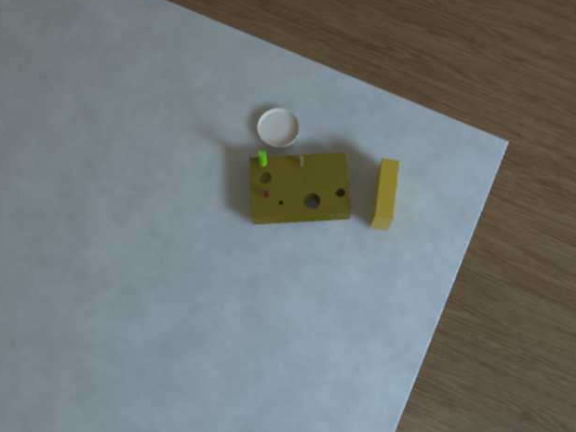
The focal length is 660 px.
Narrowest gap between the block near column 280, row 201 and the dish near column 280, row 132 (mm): 25
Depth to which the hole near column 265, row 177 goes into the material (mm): 8
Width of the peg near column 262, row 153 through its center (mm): 12
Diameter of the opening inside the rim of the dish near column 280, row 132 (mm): 70
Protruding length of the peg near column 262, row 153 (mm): 42
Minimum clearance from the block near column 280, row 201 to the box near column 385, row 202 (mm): 35
